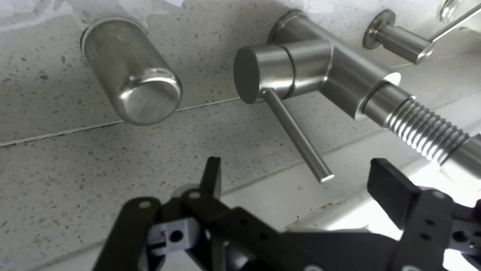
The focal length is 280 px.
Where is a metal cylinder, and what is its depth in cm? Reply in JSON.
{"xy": [139, 81], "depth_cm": 15.2}
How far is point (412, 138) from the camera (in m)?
0.19
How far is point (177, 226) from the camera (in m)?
0.11
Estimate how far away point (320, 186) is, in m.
0.24
